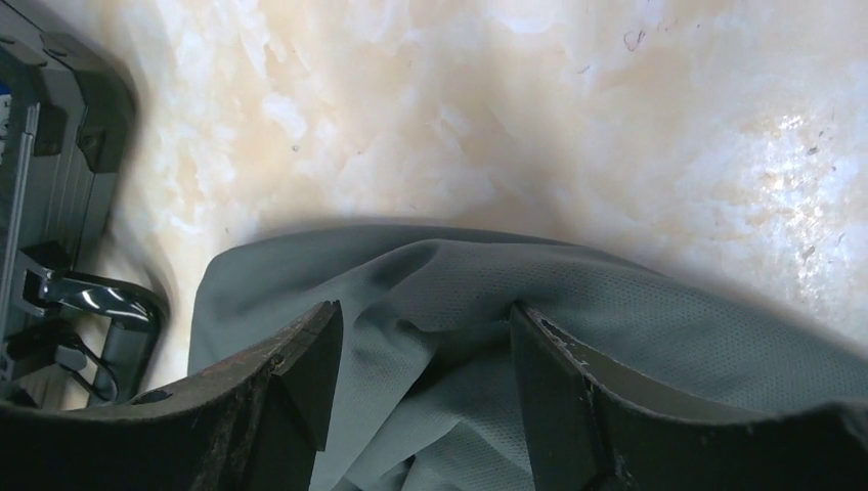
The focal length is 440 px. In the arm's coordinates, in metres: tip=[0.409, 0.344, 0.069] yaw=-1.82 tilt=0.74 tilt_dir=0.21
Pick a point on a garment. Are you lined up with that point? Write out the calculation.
Garment: pixel (426, 283)
Going straight down, the gripper lands at: (432, 301)
Error right in the image: about -0.003 m
Error up in the image: about 0.005 m
Image right, in the arm's axes = (cos(yaw), sin(yaw)) = (cos(-1.82), sin(-1.82)) = (-0.247, -0.969)
Image up, in the arm's axes = (-sin(yaw), cos(yaw)) = (0.969, -0.247)
Move = error right * image right + error up * image up = -0.003 * (-0.247, -0.969) + 0.005 * (0.969, -0.247) = (0.006, 0.002) m
Goal = tip + move = (0.409, 0.344) + (0.006, 0.002) = (0.415, 0.346) m
Length of the move = sqrt(0.006^2 + 0.002^2) = 0.006 m
Lined up (within 0.02 m)? 0.006 < 0.02, so yes
